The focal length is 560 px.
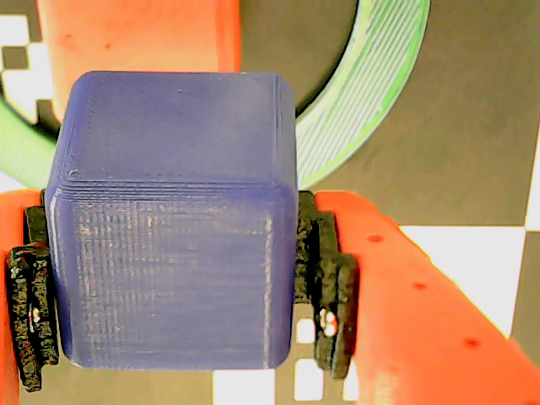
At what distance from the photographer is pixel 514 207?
0.106 m

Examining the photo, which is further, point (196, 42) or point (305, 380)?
point (305, 380)

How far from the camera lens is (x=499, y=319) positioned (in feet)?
0.383

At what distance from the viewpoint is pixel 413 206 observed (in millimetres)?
105

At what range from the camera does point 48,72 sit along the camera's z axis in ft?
0.301

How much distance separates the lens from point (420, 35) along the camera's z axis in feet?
0.299

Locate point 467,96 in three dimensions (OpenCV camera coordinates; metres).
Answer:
(0.032, -0.018, 0.096)

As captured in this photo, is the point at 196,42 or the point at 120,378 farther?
the point at 120,378

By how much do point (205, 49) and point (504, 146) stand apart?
5.6 centimetres

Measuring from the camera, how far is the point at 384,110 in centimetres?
9.7

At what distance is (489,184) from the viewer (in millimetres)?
104

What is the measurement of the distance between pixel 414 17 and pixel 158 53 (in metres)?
0.042

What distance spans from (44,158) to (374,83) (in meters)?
0.061

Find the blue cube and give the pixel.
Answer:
(172, 224)

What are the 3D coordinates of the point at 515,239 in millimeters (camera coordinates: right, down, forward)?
(45, 8, 109)

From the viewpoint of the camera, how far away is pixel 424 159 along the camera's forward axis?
0.333 feet
